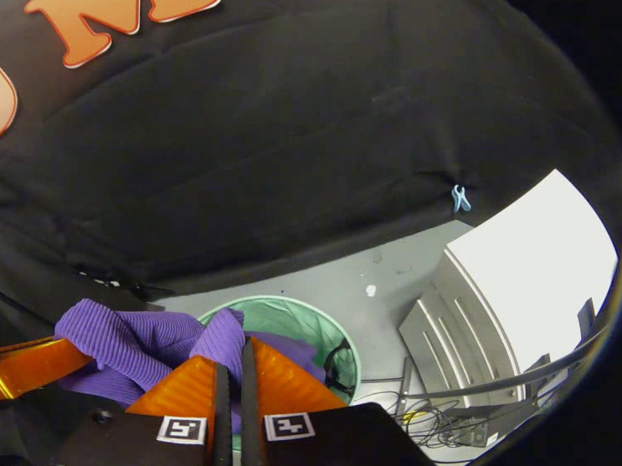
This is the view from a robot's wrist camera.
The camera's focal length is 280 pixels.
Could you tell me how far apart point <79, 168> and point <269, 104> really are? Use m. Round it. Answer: Roughly 0.53 m.
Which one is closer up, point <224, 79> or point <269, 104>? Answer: Point <224, 79>.
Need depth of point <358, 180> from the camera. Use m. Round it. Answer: Roughly 0.90 m.
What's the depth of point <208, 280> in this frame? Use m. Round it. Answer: Roughly 1.12 m.
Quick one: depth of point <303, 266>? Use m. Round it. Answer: Roughly 1.23 m.
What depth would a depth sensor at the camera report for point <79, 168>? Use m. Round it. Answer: Roughly 0.47 m.
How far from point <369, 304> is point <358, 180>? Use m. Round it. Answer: Roughly 0.58 m.
